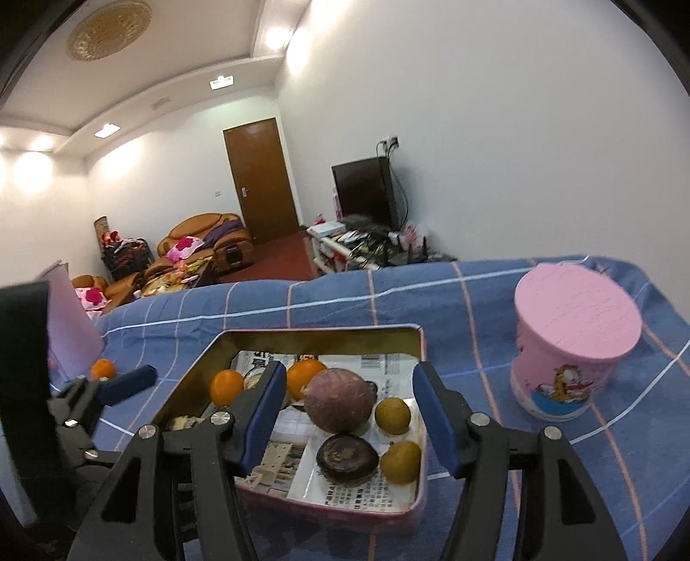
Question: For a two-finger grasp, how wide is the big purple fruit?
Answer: Looks like 4.6 cm.

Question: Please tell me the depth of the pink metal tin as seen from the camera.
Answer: Its depth is about 23.2 cm.

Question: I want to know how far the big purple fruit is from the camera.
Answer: Roughly 15.8 cm.

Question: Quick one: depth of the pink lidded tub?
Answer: 11.1 cm from the camera.

